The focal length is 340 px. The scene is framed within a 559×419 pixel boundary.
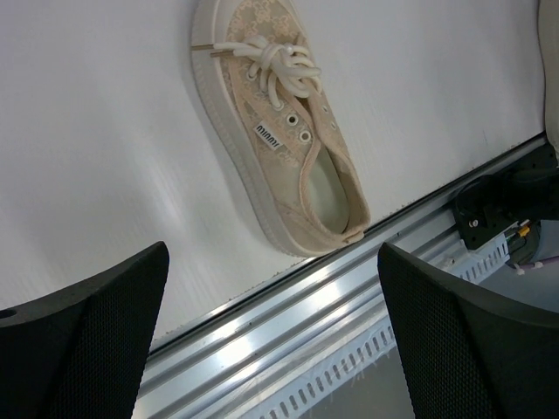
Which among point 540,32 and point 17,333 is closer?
point 17,333

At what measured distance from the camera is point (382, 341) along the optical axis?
38.2 centimetres

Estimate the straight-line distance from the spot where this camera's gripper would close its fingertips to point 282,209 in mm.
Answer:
123

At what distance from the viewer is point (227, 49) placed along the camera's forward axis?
252 millimetres

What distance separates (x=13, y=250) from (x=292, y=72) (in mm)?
243

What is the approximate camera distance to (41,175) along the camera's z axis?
25.6cm

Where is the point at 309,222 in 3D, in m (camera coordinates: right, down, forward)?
(0.022, 0.008, 0.262)

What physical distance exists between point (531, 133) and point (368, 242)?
30.4 centimetres

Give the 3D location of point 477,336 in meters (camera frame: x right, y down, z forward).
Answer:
(0.045, 0.029, 0.078)

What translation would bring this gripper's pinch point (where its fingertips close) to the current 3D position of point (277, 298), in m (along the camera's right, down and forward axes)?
(0.000, 0.066, 0.183)

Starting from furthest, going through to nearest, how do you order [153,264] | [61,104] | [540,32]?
[540,32] → [61,104] → [153,264]

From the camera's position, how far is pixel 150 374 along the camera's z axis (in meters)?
0.290

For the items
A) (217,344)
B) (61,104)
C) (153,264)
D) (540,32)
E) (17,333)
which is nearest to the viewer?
(17,333)

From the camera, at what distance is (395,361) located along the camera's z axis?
390mm

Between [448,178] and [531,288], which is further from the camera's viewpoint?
[531,288]

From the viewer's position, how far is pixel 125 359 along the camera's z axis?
0.345ft

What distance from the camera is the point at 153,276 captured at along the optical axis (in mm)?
130

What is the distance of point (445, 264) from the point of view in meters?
0.412

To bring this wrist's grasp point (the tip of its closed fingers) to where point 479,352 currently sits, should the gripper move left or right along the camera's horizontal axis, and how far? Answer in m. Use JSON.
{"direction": "right", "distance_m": 0.049}

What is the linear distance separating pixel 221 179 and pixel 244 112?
0.230 ft

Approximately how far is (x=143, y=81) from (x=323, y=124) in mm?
153

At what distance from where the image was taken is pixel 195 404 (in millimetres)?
305

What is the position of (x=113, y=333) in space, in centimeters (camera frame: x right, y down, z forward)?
(-4.8, 3.5, 9.8)

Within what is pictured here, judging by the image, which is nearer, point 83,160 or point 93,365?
point 93,365

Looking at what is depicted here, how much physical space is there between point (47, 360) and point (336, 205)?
0.787 feet

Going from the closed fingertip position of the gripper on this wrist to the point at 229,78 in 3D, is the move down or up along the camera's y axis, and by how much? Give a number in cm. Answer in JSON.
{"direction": "up", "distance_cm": 12.0}

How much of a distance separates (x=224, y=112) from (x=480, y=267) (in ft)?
1.231
